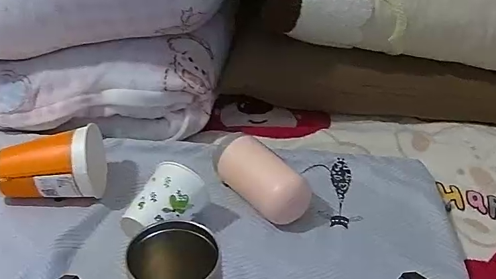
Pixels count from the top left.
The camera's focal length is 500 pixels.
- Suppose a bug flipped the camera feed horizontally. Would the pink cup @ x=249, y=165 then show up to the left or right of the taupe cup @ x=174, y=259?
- left
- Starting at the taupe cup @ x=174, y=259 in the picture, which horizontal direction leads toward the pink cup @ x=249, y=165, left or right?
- right
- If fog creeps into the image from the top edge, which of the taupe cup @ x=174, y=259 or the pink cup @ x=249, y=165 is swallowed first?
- the pink cup
